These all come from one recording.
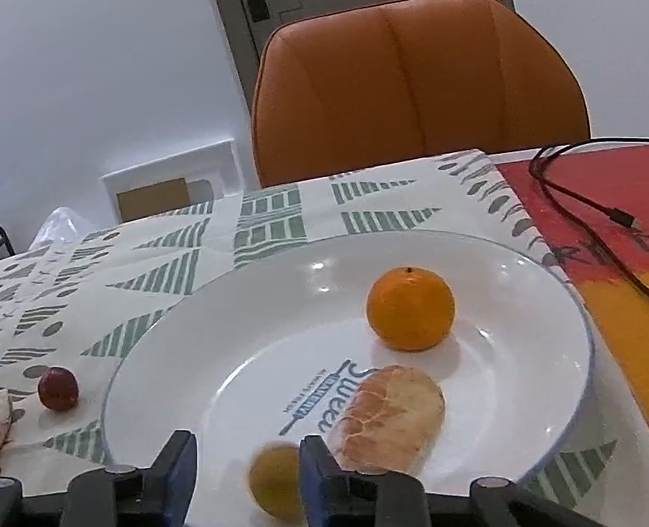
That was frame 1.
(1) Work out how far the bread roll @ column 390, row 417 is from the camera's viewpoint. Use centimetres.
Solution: 20.4 cm
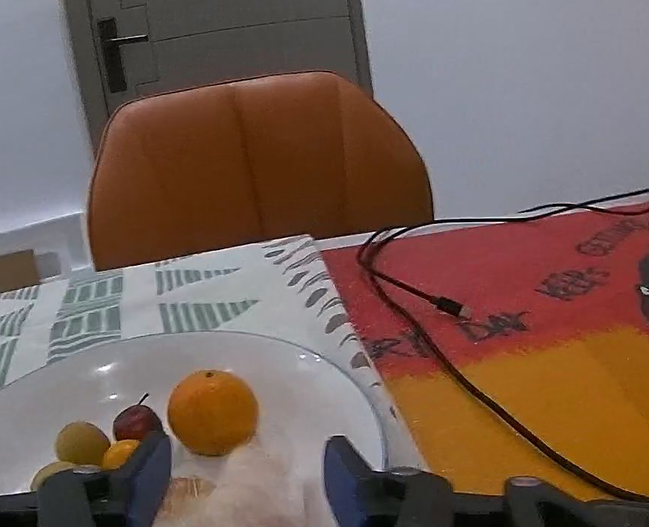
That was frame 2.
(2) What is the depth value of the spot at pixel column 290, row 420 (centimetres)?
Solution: 24.0 cm
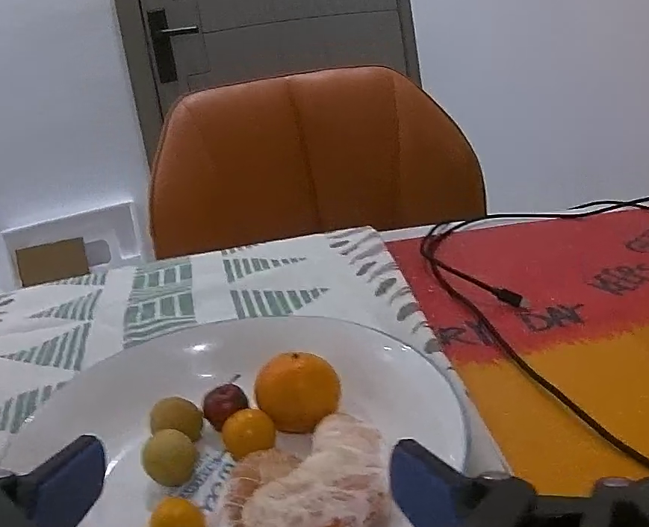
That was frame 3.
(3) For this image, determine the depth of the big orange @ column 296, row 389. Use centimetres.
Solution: 25.7 cm
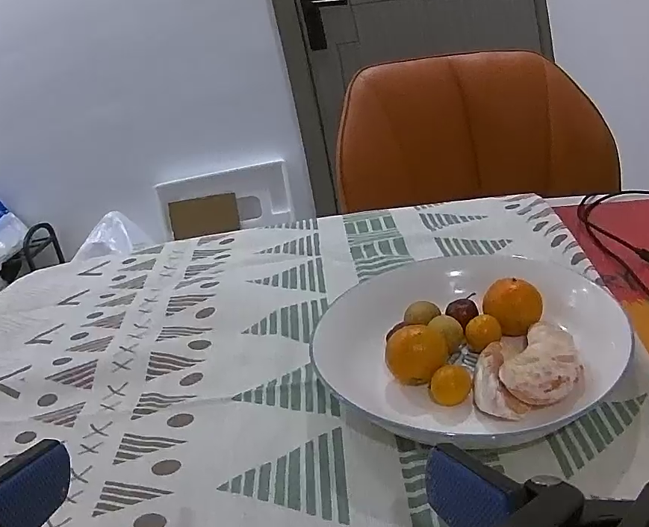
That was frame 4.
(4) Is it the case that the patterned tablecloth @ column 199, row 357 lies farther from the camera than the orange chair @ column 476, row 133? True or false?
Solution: false
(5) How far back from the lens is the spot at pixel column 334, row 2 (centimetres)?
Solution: 164.5 cm
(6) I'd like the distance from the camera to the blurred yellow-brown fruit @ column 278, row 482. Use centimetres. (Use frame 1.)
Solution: 15.5 cm
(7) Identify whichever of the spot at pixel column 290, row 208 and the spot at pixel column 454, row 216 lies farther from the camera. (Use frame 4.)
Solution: the spot at pixel column 290, row 208
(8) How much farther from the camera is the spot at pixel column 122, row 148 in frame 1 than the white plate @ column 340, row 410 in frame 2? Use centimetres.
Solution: 149.1 cm
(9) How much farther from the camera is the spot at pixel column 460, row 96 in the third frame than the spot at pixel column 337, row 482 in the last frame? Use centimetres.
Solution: 117.5 cm
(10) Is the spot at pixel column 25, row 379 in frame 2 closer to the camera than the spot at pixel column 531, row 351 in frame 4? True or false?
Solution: true
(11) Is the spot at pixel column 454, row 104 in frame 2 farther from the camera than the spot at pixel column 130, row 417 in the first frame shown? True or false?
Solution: true
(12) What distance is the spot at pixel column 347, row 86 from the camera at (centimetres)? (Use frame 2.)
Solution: 80.9 cm
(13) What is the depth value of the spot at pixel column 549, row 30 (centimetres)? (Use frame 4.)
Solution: 163.8 cm
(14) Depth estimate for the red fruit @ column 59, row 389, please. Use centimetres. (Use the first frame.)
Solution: 28.0 cm
